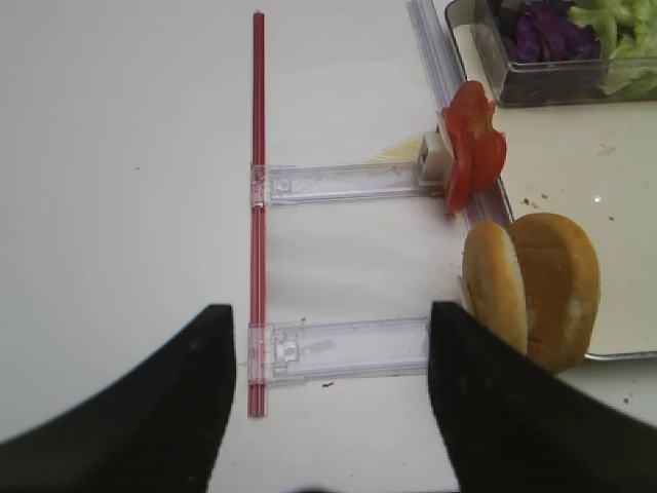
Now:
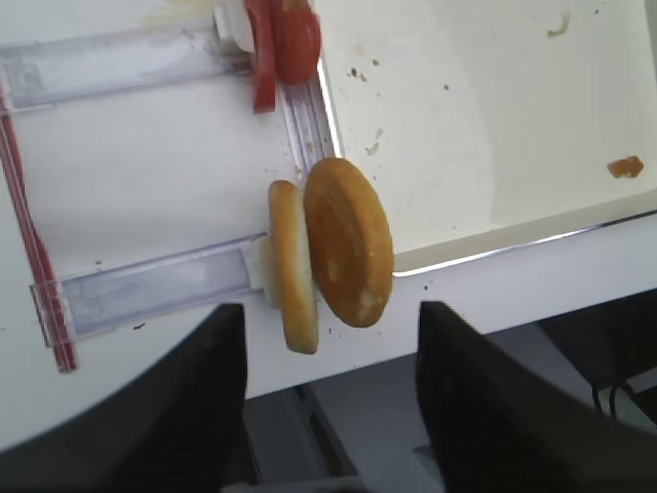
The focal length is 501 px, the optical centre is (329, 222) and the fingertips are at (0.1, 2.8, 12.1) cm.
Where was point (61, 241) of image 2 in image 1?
[280, 298]
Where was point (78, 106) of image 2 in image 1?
[313, 206]
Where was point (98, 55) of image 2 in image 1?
[333, 178]
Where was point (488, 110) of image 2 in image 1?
out of view
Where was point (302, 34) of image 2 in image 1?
[491, 147]
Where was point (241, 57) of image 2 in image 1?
[436, 181]
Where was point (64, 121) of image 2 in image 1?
[301, 215]
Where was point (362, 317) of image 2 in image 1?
[570, 337]
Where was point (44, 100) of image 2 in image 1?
[291, 200]
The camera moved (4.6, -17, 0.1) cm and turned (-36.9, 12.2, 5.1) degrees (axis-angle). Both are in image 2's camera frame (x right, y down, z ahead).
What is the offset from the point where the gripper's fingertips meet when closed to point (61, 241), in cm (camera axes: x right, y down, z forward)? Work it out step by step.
Same point in image 1: (280, 298)
Lens distortion: small
With the camera's turn undone = (280, 298) rotated by (36.9, -12.2, -5.1) degrees = (143, -42)
Parallax in y = -42 - 241 = -283 px
Pixels from centre = -42 - 222 = -264 px
Depth = (focal length · move down - pixels from centre · move ahead) / parallax = (501 · (-17) - (-264) · 0.1) / (-283) = (-8517 - (-26.4)) / (-283) = -8490.6 / (-283) = 30.0 cm
Right of the camera ≈ -15.9 cm
Down from the camera ≈ 1.1 cm
Offset = (right, down, depth) - fingertips = (-15.9, 1.1, 30.0) - (0.1, 2.8, 12.1) = (-16.0, -1.7, 17.9) cm
Between the fingers? no
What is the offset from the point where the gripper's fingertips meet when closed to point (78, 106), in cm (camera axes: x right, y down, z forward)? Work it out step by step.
Same point in image 1: (313, 206)
Lens distortion: small
With the camera's turn undone = (313, 206) rotated by (36.9, -12.2, -5.1) degrees = (159, -181)
Parallax in y = -181 - 106 = -287 px
Pixels from centre = -181 - 222 = -403 px
Depth = (focal length · move down - pixels from centre · move ahead) / parallax = (501 · (-17) - (-403) · 0.1) / (-287) = (-8517 - (-40.3)) / (-287) = -8476.7 / (-287) = 29.5 cm
Right of the camera ≈ -14.6 cm
Down from the camera ≈ -6.8 cm
Offset = (right, down, depth) - fingertips = (-14.6, -6.8, 29.5) - (0.1, 2.8, 12.1) = (-14.7, -9.6, 17.4) cm
Between the fingers? no
